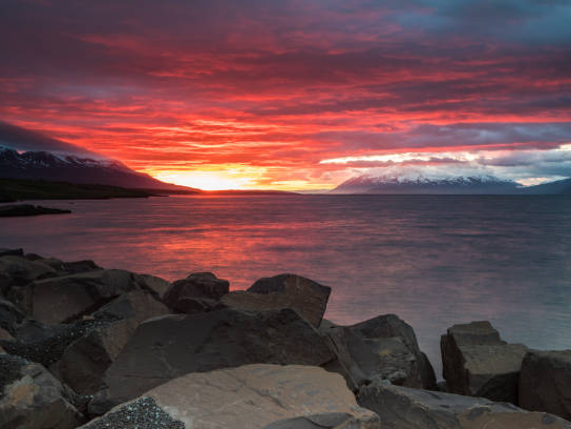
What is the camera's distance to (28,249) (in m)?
24.9

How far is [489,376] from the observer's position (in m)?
5.35

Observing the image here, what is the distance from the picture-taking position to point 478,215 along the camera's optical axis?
64.1 meters

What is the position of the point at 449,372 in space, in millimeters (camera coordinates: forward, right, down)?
(6572, 2262, 2179)

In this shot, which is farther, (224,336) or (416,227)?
(416,227)

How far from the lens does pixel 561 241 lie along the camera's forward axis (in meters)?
30.1

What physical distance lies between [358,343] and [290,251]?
19.6 metres

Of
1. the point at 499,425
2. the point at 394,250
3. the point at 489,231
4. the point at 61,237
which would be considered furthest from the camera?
the point at 489,231

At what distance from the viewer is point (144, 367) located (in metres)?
4.35

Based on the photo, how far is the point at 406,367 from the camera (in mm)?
5488

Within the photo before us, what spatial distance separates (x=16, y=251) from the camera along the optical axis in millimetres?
14211

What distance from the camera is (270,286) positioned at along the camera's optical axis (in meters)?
6.69

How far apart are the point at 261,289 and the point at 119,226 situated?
35.8m

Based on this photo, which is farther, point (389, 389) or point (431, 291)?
point (431, 291)

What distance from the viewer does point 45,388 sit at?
3.60 meters

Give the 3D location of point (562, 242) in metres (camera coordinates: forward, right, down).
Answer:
(29.48, 16.97, 1.71)

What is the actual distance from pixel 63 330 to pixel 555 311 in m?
11.6

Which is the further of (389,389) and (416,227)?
(416,227)

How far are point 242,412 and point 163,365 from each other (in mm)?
1275

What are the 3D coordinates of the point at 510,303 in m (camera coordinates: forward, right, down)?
(13.12, 6.17, 2.43)

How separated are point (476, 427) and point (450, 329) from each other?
3.34m

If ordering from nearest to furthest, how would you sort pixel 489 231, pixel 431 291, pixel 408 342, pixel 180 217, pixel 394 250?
1. pixel 408 342
2. pixel 431 291
3. pixel 394 250
4. pixel 489 231
5. pixel 180 217

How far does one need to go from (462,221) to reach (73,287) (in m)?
49.0
